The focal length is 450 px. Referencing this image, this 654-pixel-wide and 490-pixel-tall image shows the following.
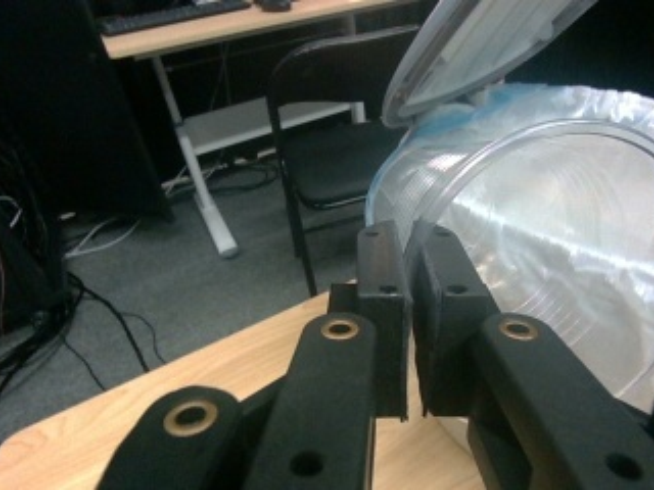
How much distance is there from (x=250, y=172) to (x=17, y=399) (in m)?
1.26

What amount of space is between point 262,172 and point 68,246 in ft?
2.80

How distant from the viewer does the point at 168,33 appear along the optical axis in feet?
4.20

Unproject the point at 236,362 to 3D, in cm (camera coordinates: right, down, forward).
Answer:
(-9.3, 12.2, 46.7)

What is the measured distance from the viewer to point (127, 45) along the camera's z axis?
3.991 ft

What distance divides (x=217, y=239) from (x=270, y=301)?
1.245ft

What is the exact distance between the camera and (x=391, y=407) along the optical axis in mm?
84

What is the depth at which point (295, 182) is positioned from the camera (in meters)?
1.11

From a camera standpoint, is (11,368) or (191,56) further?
(191,56)

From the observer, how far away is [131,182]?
5.271ft

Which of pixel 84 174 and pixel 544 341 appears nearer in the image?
pixel 544 341

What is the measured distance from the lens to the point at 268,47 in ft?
5.81

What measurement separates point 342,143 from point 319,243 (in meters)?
0.43

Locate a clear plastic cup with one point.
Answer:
(581,254)

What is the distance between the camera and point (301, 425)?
5.4 cm

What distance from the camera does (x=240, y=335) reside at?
1.626ft

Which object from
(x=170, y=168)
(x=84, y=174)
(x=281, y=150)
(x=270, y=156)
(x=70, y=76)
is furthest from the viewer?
(x=270, y=156)

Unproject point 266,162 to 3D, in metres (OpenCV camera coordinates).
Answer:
(-0.289, -0.404, 2.200)
